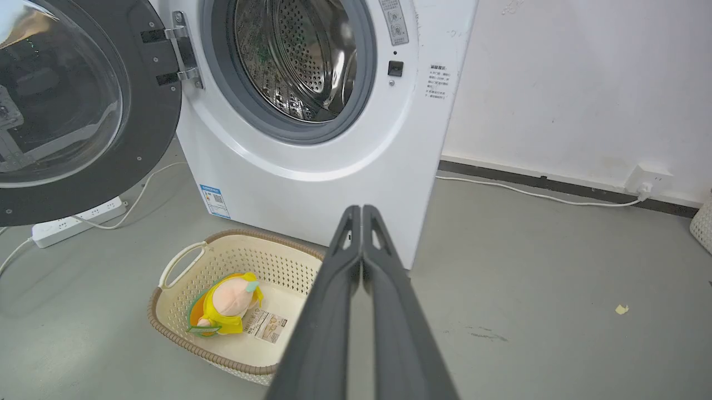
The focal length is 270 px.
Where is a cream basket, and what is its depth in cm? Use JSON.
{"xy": [282, 261], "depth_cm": 60.7}
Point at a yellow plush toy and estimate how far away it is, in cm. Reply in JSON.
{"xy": [218, 310], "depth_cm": 47.6}
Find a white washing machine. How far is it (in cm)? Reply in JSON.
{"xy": [300, 88], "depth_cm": 82.1}
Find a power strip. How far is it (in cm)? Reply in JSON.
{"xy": [50, 232], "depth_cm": 74.8}
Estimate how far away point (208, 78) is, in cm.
54.9
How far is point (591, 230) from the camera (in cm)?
83.3
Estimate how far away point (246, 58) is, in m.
0.597
